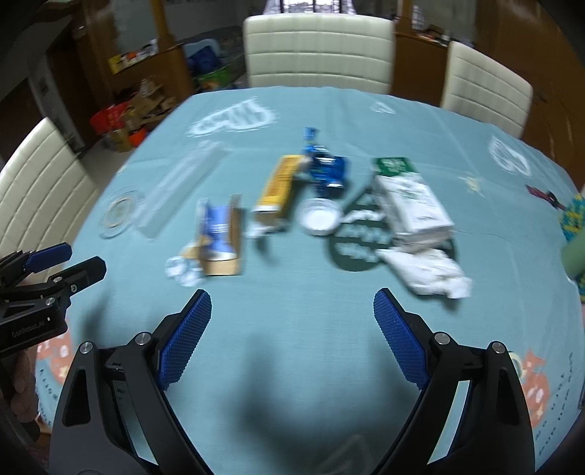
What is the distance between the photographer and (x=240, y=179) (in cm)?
27.3

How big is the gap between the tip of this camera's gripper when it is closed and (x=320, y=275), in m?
0.072

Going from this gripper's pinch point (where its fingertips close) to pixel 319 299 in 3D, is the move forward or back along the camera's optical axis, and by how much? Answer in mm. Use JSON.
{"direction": "forward", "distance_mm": 56}

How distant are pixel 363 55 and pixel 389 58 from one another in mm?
69

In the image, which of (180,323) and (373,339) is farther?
(373,339)

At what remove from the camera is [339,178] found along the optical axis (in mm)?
235

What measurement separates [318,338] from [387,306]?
89 millimetres

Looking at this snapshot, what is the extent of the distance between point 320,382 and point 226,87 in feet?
9.165

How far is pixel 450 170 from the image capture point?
0.271 metres

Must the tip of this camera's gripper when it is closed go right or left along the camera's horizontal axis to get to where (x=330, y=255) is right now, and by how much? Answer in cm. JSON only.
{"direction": "right", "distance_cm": 3.5}

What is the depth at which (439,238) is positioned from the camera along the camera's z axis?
17.2 cm

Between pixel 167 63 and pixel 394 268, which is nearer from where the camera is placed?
pixel 394 268

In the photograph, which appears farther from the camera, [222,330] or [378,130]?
[378,130]

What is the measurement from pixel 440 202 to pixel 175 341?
296 mm

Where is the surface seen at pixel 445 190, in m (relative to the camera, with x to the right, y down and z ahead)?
(0.207, -0.059, 0.247)

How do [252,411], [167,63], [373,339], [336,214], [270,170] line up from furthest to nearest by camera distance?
[167,63], [270,170], [336,214], [373,339], [252,411]

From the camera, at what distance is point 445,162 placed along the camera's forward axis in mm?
282

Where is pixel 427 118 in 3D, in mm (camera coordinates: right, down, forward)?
(284, -242, 362)

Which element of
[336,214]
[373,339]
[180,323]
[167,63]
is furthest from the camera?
[167,63]

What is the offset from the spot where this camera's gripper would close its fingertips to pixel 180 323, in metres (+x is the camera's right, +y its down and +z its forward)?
(-0.047, 0.000, -0.050)

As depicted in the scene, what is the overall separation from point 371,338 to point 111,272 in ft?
0.954

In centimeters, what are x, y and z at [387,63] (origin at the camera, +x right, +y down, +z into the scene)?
(24.8, -44.7, 42.2)

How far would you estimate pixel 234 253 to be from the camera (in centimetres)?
20.8

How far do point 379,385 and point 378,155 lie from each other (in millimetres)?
279

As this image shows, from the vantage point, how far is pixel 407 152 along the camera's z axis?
0.960 ft

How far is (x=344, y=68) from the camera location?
47.1 centimetres

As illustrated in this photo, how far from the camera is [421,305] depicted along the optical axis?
0.566ft
